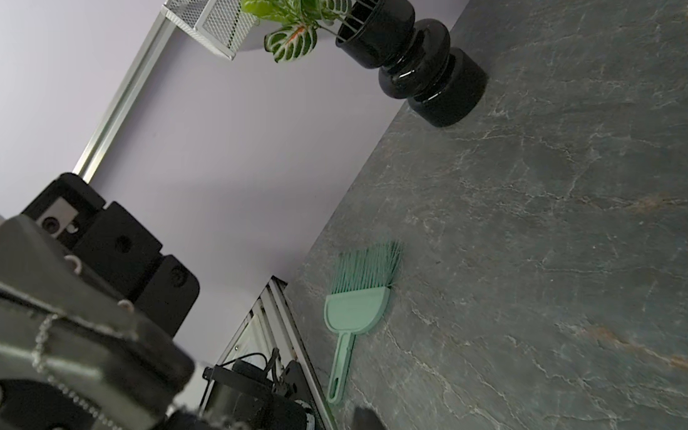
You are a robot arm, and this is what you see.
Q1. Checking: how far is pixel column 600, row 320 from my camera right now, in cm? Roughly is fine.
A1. It's about 35cm away.

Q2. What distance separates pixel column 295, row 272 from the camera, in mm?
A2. I'd estimate 742mm.

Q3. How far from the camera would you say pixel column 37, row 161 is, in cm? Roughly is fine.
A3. Somewhere near 56cm.

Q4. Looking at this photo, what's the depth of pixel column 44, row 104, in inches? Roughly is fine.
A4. Depth: 21in.

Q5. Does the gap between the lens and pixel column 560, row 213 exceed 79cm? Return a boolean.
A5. false

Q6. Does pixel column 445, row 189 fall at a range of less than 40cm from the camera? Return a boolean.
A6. false

